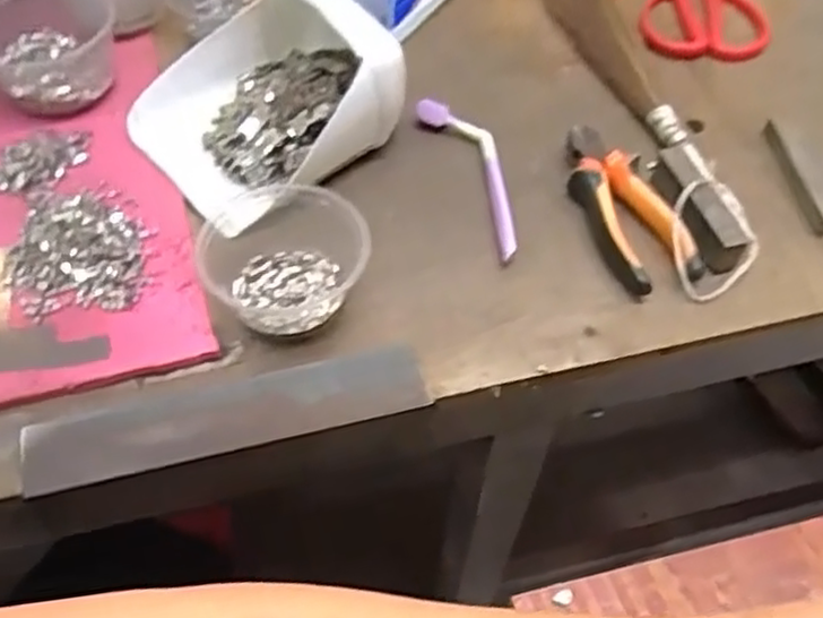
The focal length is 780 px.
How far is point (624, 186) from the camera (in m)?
0.531
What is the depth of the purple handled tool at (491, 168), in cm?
57.2
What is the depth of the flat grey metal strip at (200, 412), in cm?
47.6
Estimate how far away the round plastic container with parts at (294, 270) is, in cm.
52.7
